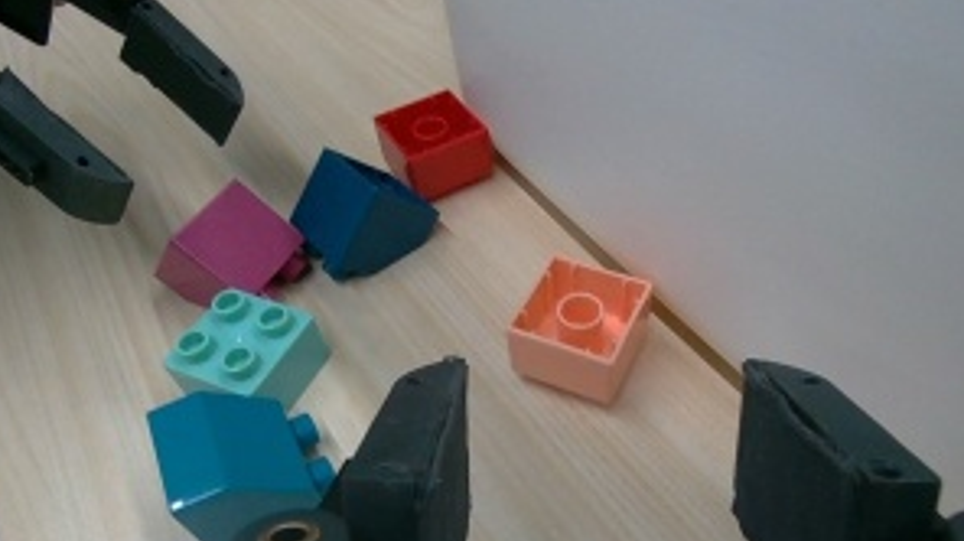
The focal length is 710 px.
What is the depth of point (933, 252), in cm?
12.2
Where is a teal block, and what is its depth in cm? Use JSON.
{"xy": [249, 353], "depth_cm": 19.6}
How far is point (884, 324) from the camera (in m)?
0.141
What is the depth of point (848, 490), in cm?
7.1
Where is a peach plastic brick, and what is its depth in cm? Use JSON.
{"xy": [581, 327], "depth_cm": 19.3}
